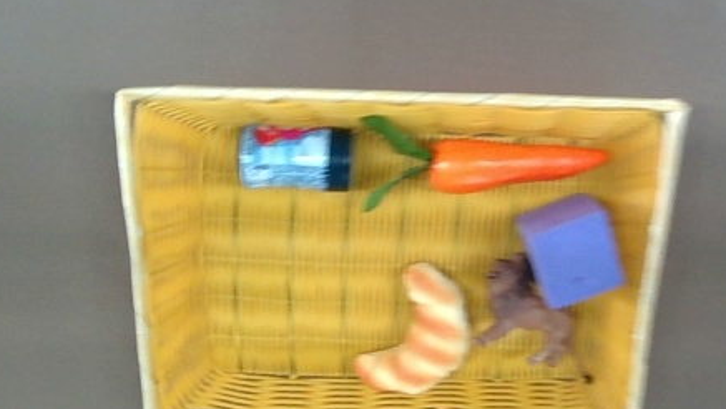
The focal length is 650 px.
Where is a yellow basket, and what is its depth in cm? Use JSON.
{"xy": [264, 288], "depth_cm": 53.4}
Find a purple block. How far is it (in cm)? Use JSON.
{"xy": [567, 235], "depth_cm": 47.6}
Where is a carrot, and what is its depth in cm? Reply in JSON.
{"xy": [461, 163], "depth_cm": 48.0}
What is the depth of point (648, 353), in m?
0.57
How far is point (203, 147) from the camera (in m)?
0.50
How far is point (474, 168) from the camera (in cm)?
48.3
